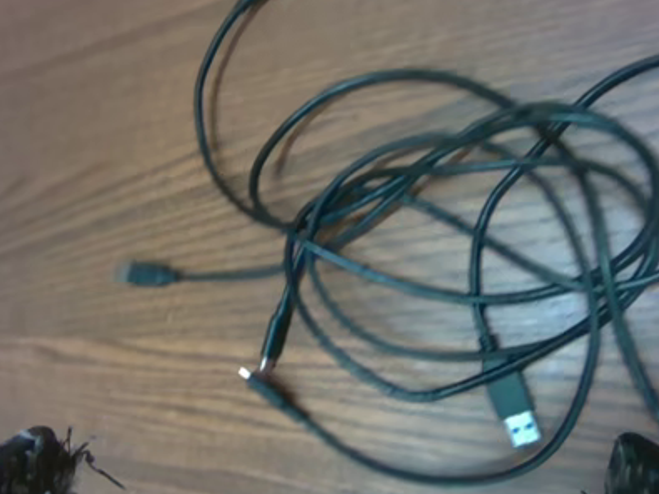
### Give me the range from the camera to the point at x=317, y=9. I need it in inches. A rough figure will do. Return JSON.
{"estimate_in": 12}

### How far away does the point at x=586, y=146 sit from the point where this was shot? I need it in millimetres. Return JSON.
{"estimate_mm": 234}

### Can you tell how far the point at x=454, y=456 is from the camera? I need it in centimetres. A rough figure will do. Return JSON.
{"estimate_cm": 24}

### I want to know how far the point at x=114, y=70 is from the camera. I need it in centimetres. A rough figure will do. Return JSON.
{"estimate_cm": 38}

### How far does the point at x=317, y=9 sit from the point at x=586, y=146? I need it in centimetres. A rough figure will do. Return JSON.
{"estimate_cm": 17}

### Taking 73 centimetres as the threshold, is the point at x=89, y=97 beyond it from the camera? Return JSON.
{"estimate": false}

